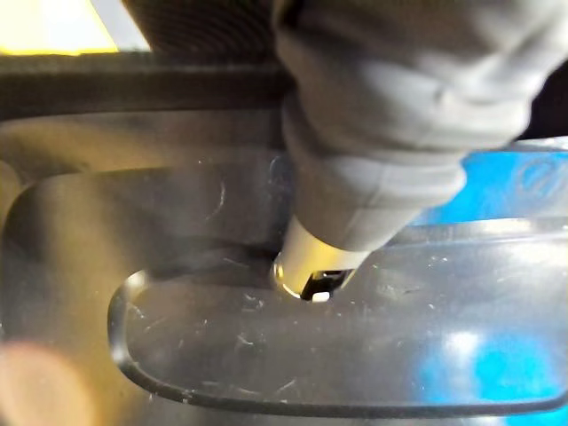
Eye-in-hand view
closest to cam between point column 207, row 379 and point column 115, row 226? Reply in plain English. Point column 115, row 226, by the look of it.
Find the distance between point column 482, row 120 and the camera. I need it in metres. Reply in plain English. Maybe 0.064 metres.
Relative to the camera, is point column 473, row 191 nearer than point column 59, row 78? Write 1 for yes and 0 for no. 0
